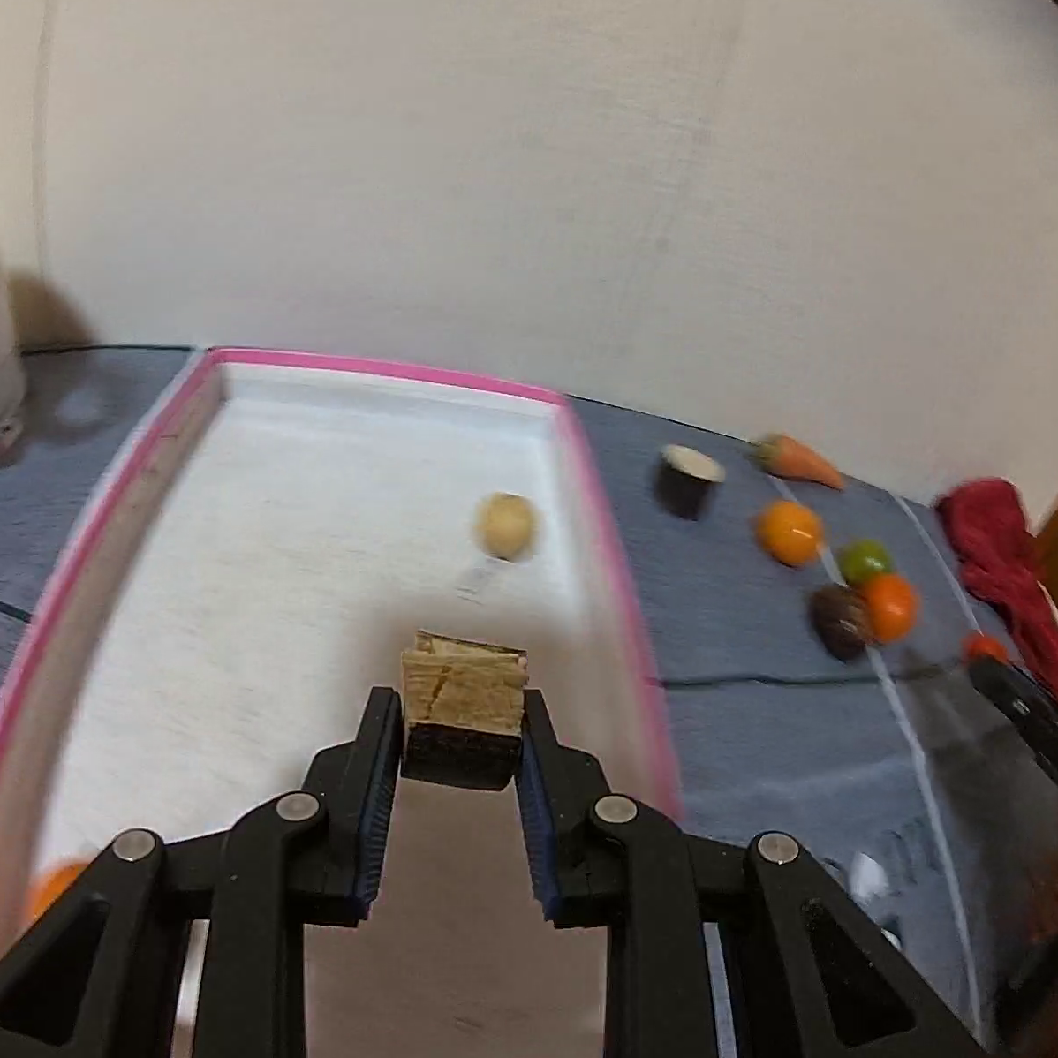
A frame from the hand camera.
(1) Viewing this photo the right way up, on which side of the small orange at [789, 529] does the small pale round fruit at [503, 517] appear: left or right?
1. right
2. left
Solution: 2.
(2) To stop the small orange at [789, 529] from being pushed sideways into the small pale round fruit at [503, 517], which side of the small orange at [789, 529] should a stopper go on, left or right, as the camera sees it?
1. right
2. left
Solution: 2.
